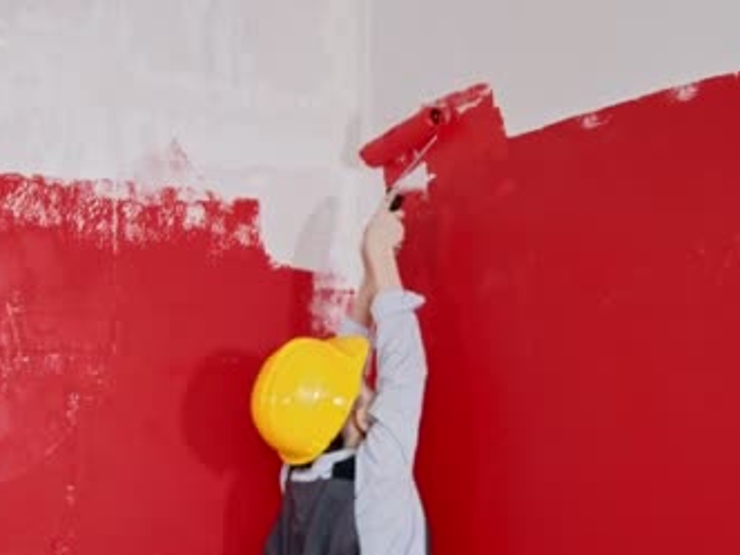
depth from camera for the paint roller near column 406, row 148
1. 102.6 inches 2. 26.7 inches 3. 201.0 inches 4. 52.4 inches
1

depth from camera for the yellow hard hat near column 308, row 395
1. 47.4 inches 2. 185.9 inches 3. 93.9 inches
3

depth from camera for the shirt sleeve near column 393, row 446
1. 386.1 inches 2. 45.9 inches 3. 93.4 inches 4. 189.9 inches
3

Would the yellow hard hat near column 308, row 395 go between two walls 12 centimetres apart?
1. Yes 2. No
2

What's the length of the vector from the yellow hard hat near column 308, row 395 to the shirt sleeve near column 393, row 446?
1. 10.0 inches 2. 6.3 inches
2

